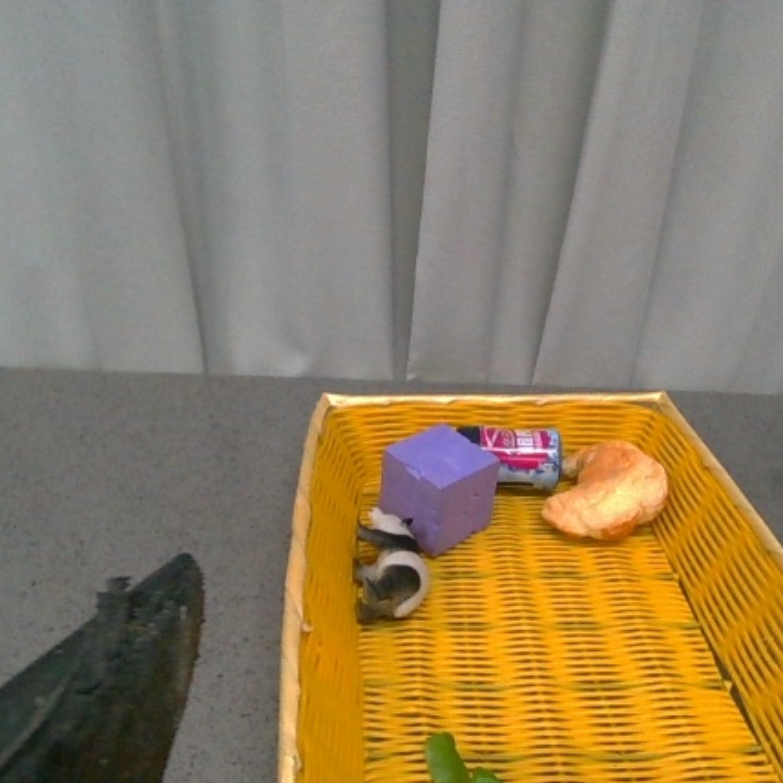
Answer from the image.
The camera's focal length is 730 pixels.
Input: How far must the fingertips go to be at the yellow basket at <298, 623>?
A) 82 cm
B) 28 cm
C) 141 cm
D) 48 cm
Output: B)
